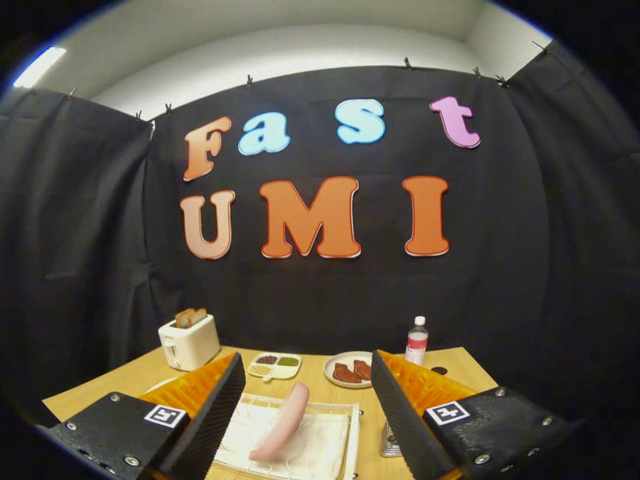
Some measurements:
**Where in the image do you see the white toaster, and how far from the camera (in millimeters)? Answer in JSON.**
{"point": [188, 342], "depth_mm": 546}

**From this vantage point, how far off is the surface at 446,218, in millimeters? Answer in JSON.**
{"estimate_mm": 721}

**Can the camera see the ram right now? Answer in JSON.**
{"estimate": false}

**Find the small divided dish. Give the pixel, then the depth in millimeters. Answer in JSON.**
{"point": [273, 364], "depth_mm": 624}

